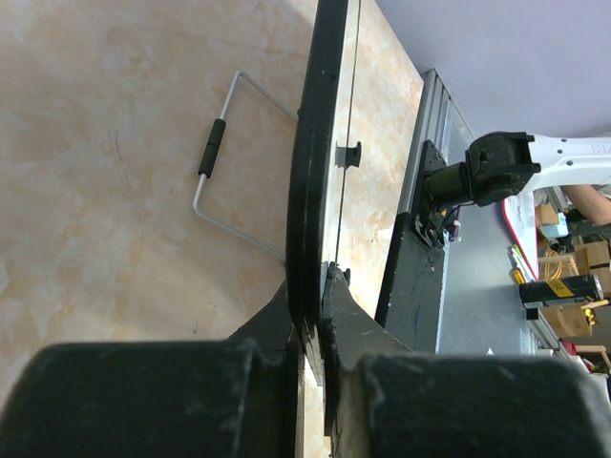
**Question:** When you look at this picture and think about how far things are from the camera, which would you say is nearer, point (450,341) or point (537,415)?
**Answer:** point (537,415)

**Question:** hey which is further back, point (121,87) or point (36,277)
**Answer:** point (121,87)

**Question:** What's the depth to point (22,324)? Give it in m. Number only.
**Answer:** 0.193

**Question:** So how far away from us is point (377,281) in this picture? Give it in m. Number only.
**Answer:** 0.446

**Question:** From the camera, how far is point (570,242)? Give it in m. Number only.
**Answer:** 3.546

